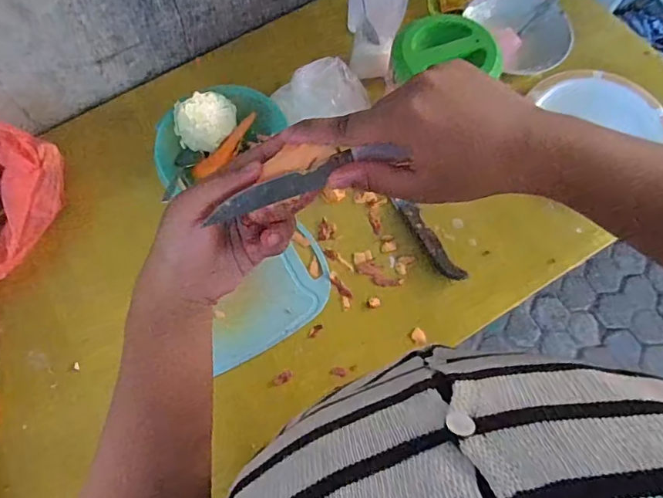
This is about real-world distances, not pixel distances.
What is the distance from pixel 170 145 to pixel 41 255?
9.26 inches

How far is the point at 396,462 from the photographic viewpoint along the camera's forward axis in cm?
23.8

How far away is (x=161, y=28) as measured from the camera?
718 mm

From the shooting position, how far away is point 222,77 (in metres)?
0.799

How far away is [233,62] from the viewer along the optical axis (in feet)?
2.634

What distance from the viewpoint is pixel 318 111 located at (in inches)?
26.65

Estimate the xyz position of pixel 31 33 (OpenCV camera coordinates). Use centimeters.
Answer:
(-39.2, -28.1, 59.5)

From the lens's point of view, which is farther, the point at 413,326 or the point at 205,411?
the point at 413,326

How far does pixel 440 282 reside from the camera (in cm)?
68.9

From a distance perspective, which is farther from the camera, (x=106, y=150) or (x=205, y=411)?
(x=106, y=150)

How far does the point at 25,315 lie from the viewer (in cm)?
62.4

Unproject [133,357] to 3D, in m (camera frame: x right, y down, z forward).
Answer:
(-0.137, 0.075, 0.329)

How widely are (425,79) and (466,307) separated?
0.449m

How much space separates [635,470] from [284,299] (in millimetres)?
497

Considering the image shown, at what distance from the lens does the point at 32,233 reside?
63.8 cm

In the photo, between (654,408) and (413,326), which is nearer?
(654,408)

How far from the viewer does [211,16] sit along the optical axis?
76.1cm

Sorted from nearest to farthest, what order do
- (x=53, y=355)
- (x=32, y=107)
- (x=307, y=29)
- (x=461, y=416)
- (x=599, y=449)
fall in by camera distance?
(x=599, y=449) → (x=461, y=416) → (x=53, y=355) → (x=32, y=107) → (x=307, y=29)

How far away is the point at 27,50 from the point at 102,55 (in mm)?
108

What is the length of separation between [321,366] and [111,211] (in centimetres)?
36.4

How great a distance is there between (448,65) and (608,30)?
0.732 metres

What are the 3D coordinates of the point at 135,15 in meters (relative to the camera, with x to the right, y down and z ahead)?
(-0.284, -0.335, 0.669)

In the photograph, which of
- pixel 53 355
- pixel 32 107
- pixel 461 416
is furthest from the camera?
pixel 32 107
